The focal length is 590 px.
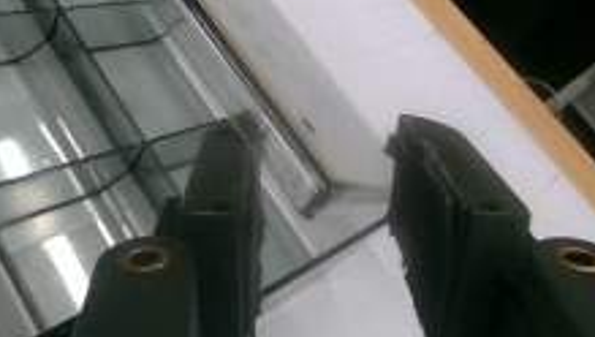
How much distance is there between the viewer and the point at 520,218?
2.91 inches

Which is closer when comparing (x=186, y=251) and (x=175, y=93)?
(x=186, y=251)

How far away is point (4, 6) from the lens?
0.214 meters

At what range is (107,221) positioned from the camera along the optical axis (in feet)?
0.620

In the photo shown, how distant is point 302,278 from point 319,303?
11 millimetres

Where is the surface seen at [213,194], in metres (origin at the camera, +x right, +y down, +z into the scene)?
(-0.011, 0.003, 0.080)

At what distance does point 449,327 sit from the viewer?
79mm

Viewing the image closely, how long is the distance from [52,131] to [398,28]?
0.238 m

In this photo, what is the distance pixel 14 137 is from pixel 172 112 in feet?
0.198

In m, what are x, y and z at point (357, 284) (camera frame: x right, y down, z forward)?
(0.023, 0.045, 0.231)

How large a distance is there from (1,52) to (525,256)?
7.34 inches

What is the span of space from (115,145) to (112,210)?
23 mm

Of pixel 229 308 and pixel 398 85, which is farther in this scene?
pixel 398 85

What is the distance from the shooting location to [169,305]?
0.206ft

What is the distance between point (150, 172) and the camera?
0.191m

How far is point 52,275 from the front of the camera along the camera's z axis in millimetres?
171

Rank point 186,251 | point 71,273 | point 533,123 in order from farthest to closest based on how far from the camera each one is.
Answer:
1. point 533,123
2. point 71,273
3. point 186,251

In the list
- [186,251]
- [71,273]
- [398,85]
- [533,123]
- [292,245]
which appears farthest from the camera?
[533,123]

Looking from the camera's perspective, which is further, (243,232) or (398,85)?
(398,85)

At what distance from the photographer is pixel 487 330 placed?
78mm

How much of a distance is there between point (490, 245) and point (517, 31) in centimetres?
164.1

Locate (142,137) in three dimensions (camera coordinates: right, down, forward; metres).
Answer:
(-0.050, -0.010, 0.188)

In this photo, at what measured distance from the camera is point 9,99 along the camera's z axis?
0.195m
